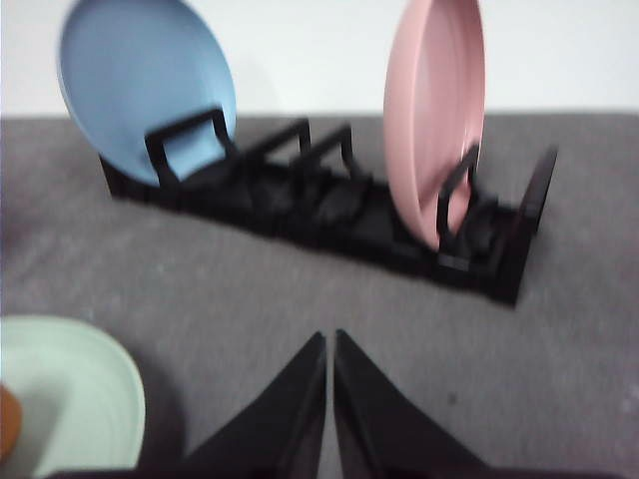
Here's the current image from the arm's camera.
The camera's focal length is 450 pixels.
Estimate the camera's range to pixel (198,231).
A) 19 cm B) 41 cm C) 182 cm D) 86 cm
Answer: B
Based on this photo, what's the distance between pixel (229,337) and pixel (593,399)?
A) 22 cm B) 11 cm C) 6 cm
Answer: A
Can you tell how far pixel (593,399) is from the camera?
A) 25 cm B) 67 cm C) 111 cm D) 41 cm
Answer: A
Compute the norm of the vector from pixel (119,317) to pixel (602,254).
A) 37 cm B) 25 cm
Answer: A
